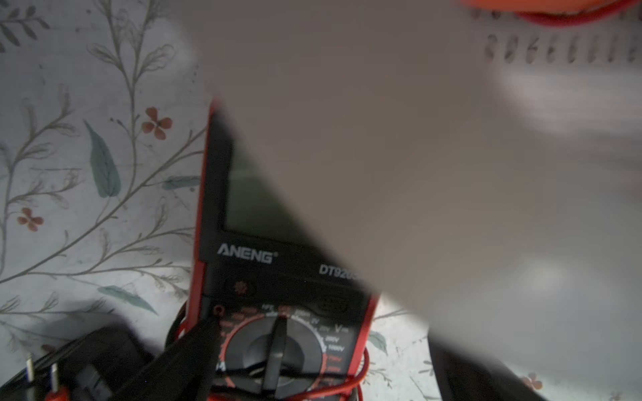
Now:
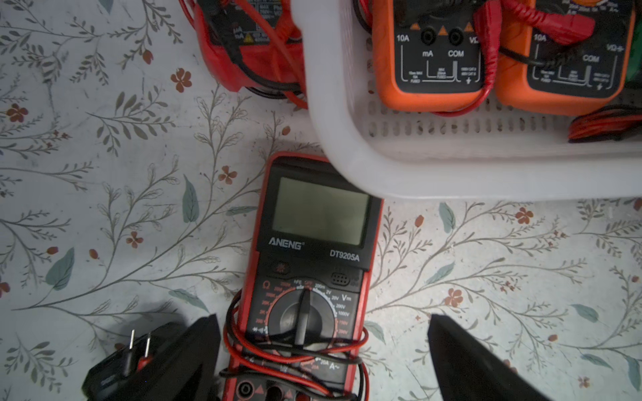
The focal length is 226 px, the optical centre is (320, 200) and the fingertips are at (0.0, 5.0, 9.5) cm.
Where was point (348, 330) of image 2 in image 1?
[341, 366]
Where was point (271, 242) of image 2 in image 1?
[221, 251]
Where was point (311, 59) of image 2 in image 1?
out of view
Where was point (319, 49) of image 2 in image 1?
out of view
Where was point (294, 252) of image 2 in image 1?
[261, 266]
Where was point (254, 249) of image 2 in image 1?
[196, 257]
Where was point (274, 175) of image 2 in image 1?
[220, 141]
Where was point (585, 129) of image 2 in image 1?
out of view
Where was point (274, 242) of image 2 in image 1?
[226, 251]
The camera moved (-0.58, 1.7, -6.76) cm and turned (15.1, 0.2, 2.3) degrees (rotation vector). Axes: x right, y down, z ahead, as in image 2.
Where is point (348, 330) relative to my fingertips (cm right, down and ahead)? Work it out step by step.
In image 1: (341, 366)
Lens distortion: small
With the camera's turn undone = (341, 366) rotated by (-15.1, -0.2, -2.3) degrees = (356, 482)
Shift in y = 482 - 330 = 152 px
Pixels from centre = 482 - 200 = 282 px
Depth = (focal length × move down - pixels from centre × move ahead) / shift = (226 × 1.7 - 282 × (-6.76)) / 152 = (384.2 - (-1906.32)) / 152 = 2290.52 / 152 = 15.1 cm
Right of the camera ≈ 1.9 cm
Down from the camera ≈ 8.2 cm
Offset = (right, down, depth) - fingertips = (1.9, 8.2, 15.1) - (0.0, 5.0, 9.5) = (1.9, 3.2, 5.6) cm
Between the fingers? no
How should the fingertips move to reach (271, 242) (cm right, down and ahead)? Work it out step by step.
In image 1: (221, 251)
Lens distortion: small
With the camera's turn undone = (221, 251) rotated by (-15.1, -0.2, -2.3) degrees = (213, 324)
Shift in y = 324 - 242 = 82 px
Pixels from centre = 324 - 200 = 124 px
Depth = (focal length × move down - pixels from centre × move ahead) / shift = (226 × 1.7 - 124 × (-6.76)) / 82 = (384.2 - (-838.24)) / 82 = 1222.44 / 82 = 14.9 cm
Right of the camera ≈ -3.3 cm
Down from the camera ≈ 2.6 cm
Offset = (right, down, depth) - fingertips = (-3.3, 2.6, 14.9) - (0.0, 5.0, 9.5) = (-3.3, -2.4, 5.4) cm
Between the fingers? no
